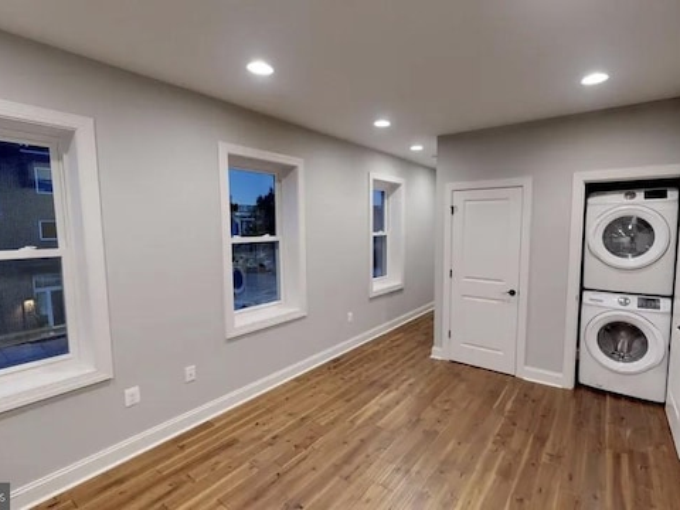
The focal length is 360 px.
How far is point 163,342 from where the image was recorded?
2672 mm

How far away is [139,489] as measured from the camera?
7.24ft

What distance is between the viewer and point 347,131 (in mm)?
3725

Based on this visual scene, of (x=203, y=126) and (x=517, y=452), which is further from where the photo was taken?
(x=203, y=126)

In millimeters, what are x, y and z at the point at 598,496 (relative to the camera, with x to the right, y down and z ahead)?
(1429, 1332, 1852)

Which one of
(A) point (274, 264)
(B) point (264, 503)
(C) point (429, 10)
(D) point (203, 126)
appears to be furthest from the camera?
(A) point (274, 264)

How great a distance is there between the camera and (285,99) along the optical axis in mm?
2864

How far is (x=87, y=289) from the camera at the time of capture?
235 cm

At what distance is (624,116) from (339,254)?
2918 mm

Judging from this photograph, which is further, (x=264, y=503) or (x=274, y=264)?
(x=274, y=264)

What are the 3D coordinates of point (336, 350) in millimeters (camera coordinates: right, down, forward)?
(-14, 1078, 4140)

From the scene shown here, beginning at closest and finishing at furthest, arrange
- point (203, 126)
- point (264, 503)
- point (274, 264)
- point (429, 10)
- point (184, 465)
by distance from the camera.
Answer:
1. point (429, 10)
2. point (264, 503)
3. point (184, 465)
4. point (203, 126)
5. point (274, 264)

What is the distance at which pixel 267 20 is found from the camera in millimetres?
1777

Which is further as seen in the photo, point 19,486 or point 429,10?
point 19,486

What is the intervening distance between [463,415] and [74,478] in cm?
254

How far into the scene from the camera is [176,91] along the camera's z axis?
105 inches

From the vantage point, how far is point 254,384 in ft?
10.7

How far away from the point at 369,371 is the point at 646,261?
2.65 meters

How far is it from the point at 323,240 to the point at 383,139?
131 cm

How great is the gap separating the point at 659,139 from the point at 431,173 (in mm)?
3458

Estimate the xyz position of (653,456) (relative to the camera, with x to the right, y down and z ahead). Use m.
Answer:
(2.02, 1.30, 2.12)

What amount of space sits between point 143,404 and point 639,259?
12.6 ft

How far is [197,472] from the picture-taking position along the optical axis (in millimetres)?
2322
